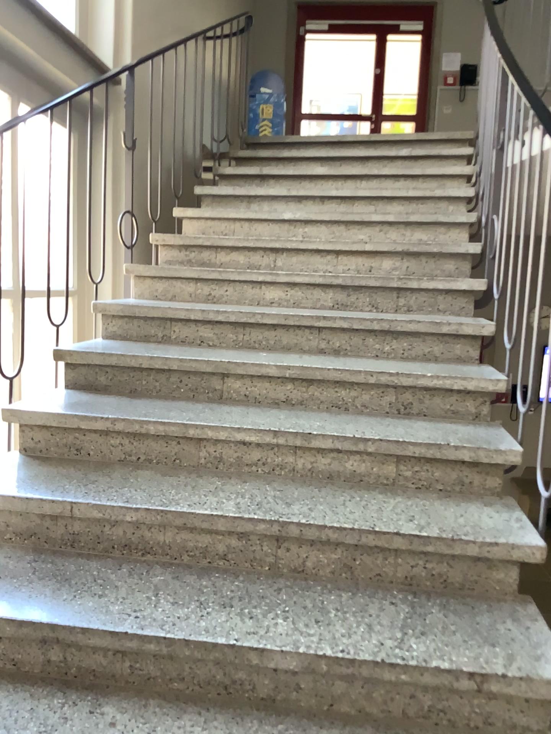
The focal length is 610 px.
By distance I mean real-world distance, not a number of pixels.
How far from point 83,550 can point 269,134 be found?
3.79 m

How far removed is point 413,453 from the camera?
180 centimetres

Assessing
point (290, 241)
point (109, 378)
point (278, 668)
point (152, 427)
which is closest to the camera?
point (278, 668)

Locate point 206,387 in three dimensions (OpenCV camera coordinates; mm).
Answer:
(-246, 102, 2207)

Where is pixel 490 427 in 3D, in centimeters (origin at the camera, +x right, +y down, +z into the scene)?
(69, 22, 194)

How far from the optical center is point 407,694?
4.19 feet

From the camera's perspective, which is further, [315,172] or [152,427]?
[315,172]

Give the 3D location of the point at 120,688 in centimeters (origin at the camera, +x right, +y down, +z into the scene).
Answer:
(-35, 74, 137)

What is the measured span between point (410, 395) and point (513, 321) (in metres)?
0.44

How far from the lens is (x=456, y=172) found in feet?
11.6

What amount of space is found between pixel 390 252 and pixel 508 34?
2.07 m

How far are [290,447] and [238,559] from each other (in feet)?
1.27

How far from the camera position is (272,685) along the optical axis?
1.33m

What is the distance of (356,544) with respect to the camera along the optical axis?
1.58 metres

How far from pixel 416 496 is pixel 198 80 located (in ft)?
9.65

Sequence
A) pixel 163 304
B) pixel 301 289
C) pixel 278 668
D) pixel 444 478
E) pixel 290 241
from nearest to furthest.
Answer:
1. pixel 278 668
2. pixel 444 478
3. pixel 163 304
4. pixel 301 289
5. pixel 290 241

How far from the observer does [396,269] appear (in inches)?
108

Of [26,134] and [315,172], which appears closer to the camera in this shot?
[26,134]

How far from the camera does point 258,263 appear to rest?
2.92 meters

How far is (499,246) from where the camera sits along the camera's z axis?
2268mm

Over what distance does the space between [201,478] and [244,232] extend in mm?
1743

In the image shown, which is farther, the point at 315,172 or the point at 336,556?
the point at 315,172

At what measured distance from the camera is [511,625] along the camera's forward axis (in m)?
1.40
